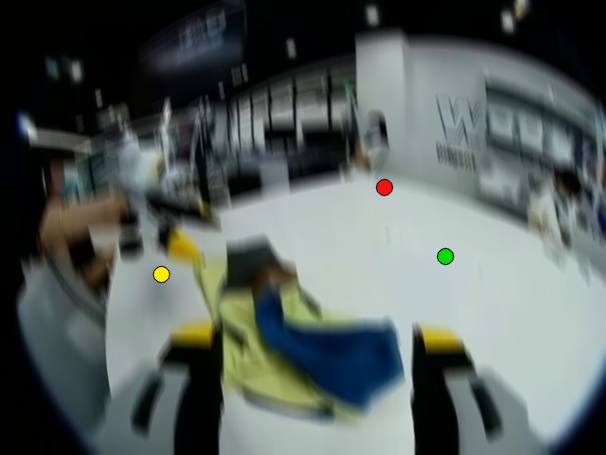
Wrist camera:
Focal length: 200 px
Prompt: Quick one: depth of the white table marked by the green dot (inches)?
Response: 13.9 inches.

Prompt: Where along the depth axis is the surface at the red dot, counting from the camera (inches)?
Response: 32.7 inches.

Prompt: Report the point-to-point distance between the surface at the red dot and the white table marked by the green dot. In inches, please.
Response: 21.4 inches.

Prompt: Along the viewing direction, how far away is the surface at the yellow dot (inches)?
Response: 11.8 inches.

